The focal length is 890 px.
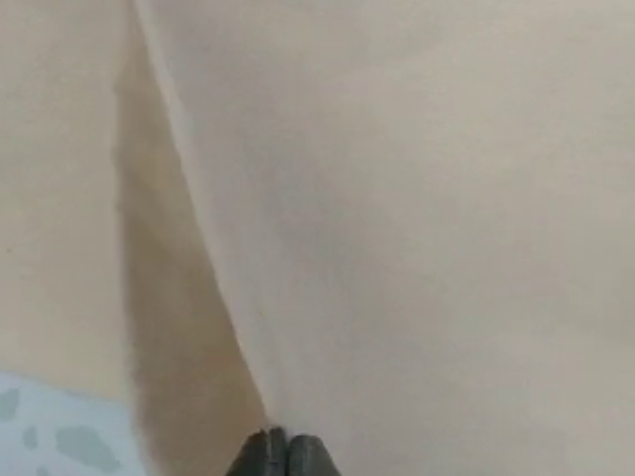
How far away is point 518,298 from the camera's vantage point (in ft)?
0.753

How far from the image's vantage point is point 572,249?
0.736 feet

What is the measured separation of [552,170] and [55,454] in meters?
0.171

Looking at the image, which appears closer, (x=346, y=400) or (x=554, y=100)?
(x=554, y=100)

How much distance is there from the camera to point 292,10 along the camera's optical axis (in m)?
0.213

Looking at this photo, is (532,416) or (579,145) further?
(532,416)

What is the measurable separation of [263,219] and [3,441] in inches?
4.67

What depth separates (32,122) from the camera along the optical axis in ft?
0.737

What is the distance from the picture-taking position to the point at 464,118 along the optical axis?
216 millimetres

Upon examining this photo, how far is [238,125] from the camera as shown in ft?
0.728

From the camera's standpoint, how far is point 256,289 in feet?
0.763

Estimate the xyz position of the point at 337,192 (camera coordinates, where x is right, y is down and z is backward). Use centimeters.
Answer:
(0.5, -1.1, -22.5)

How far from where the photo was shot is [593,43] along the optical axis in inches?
8.16

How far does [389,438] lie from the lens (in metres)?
0.244

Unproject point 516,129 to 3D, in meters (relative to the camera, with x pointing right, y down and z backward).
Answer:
(0.047, -0.025, -0.216)

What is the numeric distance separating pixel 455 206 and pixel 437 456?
0.237 ft

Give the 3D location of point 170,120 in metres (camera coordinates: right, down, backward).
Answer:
(-0.036, -0.028, -0.222)

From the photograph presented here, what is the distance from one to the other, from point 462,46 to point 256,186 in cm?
5.9

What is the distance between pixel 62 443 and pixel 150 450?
33 millimetres

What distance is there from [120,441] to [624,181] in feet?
0.534

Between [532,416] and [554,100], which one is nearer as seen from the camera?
[554,100]
